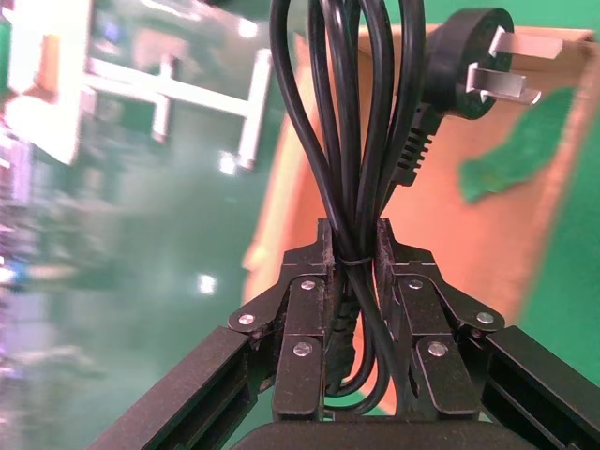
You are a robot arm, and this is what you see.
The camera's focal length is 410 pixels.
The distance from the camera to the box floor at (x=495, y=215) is 276 millimetres.
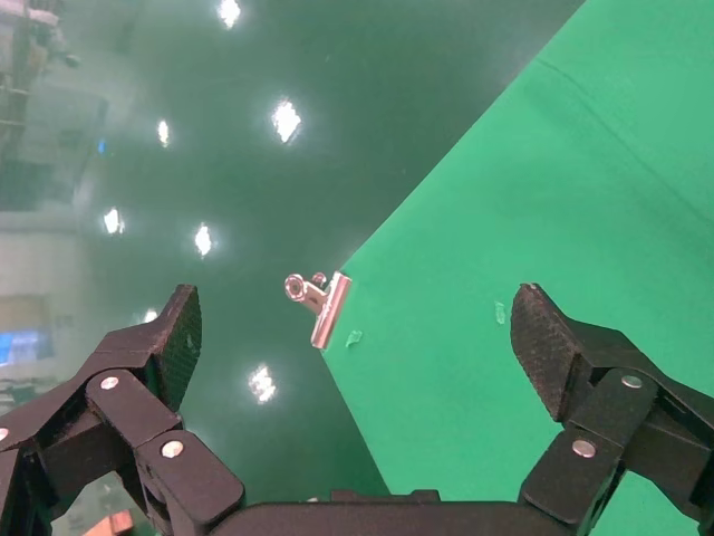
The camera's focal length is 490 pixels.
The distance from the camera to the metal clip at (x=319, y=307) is 467 millimetres.
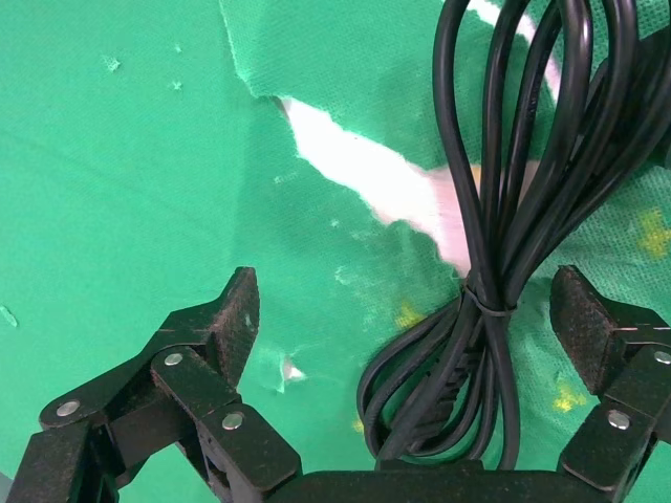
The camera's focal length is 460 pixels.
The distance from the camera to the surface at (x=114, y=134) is 222 millimetres.
